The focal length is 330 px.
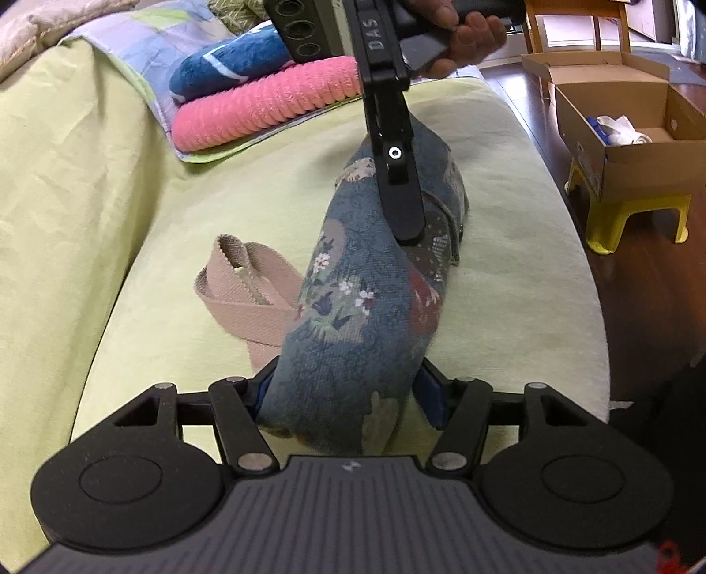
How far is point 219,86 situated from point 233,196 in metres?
0.25

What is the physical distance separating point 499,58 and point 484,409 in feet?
5.53

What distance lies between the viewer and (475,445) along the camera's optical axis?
2.59 inches

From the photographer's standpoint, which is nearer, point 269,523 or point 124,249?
point 269,523

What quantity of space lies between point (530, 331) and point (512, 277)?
40 millimetres

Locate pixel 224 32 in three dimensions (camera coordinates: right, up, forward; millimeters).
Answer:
(-358, 703, 651)

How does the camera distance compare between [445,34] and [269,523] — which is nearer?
[269,523]

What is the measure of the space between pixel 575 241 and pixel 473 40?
0.516 ft

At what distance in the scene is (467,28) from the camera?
159 mm

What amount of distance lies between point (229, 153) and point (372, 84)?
1.660 ft

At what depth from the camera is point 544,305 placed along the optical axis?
0.582 feet

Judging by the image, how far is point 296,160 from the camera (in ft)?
1.34

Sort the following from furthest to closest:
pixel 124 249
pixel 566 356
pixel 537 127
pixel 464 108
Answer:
pixel 537 127 > pixel 124 249 > pixel 464 108 > pixel 566 356

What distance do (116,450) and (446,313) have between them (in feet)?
0.60

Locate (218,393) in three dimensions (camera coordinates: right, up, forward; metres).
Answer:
(-0.041, -0.031, 0.091)

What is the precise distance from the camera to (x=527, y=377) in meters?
0.16

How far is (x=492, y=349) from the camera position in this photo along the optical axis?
17.5 cm

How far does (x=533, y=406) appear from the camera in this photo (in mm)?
78

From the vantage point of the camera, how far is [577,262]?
0.19 m

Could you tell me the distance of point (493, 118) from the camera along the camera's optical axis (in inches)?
12.50

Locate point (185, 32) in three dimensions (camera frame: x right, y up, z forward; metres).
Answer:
(-0.397, 0.600, 0.523)

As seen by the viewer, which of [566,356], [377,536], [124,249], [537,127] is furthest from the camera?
[537,127]

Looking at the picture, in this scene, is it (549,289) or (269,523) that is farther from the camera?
(549,289)
